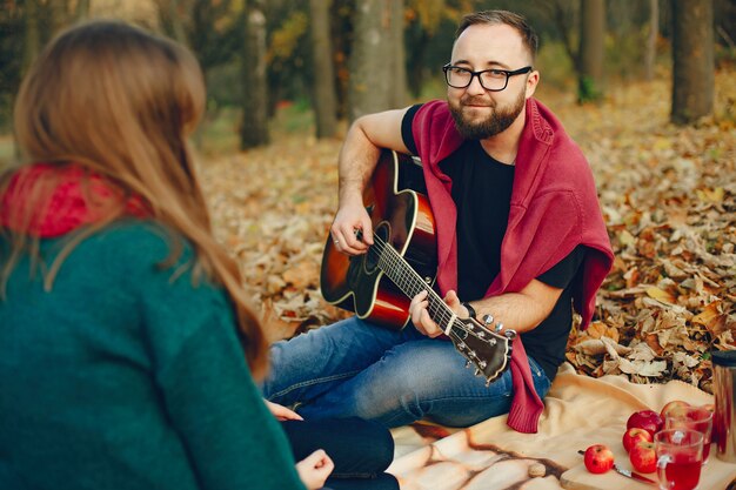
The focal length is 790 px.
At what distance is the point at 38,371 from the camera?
5.25ft

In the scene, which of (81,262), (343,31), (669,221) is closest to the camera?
(81,262)

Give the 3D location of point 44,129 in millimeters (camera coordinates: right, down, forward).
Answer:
(-690, -245, 1677)

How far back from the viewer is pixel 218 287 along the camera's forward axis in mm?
1696

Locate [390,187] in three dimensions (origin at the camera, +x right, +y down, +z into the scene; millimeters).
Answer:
(113, -284, 3883)

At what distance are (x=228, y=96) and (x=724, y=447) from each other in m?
26.8

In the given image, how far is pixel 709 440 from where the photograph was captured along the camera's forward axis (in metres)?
2.88

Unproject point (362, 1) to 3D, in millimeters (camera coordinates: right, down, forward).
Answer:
(-64, -2965, 9594)

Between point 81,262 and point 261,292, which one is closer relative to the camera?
point 81,262

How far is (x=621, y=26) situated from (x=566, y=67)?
3.00 m

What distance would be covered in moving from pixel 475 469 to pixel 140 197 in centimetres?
199

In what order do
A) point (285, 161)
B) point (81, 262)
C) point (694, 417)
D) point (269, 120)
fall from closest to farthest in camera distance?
point (81, 262), point (694, 417), point (285, 161), point (269, 120)

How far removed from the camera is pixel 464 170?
3568 mm

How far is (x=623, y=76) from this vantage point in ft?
74.0

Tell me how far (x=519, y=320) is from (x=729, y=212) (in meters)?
2.77

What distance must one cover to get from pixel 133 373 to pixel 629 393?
2.48m

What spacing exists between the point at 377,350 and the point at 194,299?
219 centimetres

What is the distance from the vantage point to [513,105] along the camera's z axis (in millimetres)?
3391

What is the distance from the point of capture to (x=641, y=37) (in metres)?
23.0

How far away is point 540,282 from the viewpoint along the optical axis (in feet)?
10.5

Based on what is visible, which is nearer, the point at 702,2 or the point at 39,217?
the point at 39,217

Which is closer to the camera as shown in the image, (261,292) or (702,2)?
(261,292)

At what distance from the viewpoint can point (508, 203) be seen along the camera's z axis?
3.43 m
